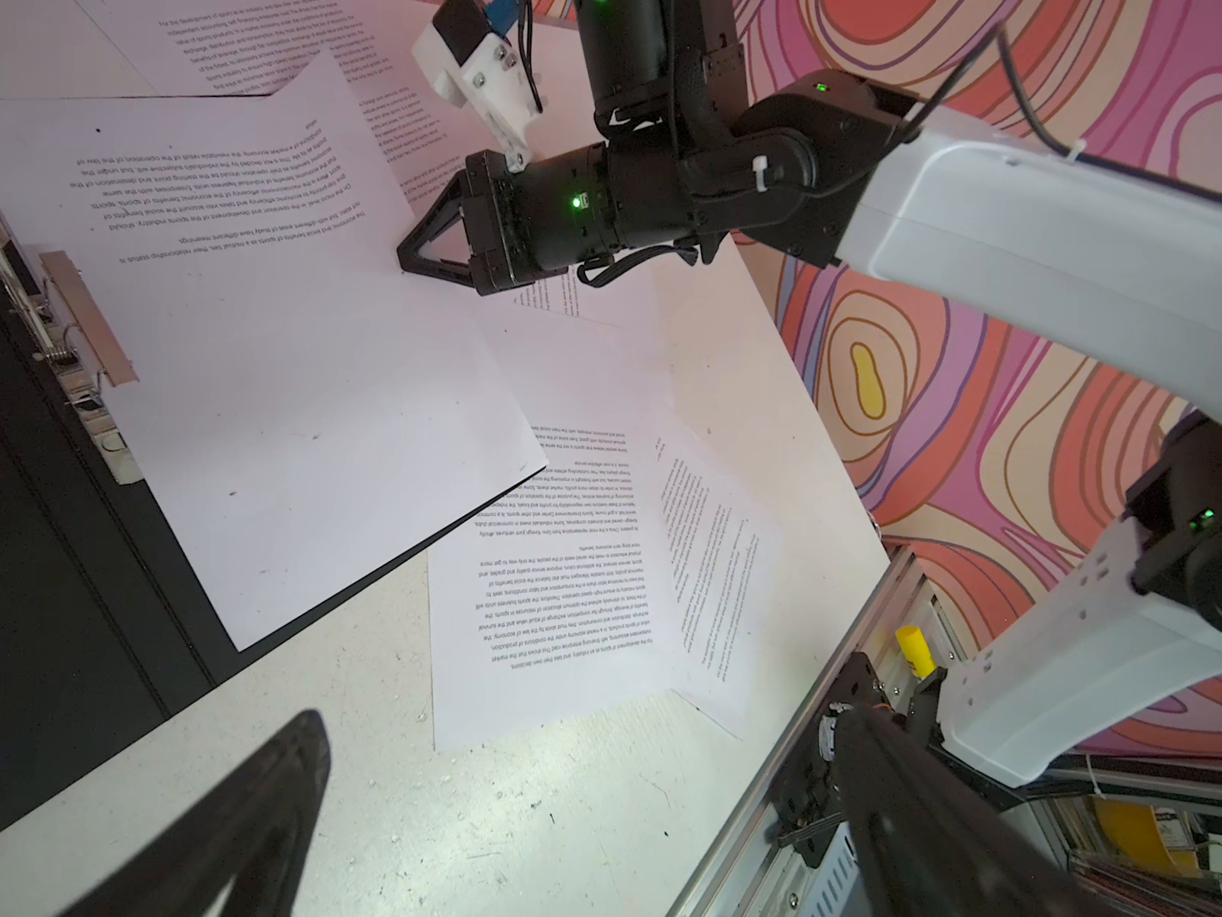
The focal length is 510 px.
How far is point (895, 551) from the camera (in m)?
0.68
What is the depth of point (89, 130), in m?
0.29
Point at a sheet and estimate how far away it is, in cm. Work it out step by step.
Location: (321, 422)
Edges: (152, 99), (400, 554)
Span in the image = sqrt((400 - 152)^2 + (554 - 99)^2) = 518 px
True span ≈ 30.3 cm
Distance from the camera = focal length * true span / span in the image = 510 * 30.3 / 518 = 29.8 cm
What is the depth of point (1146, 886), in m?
0.62
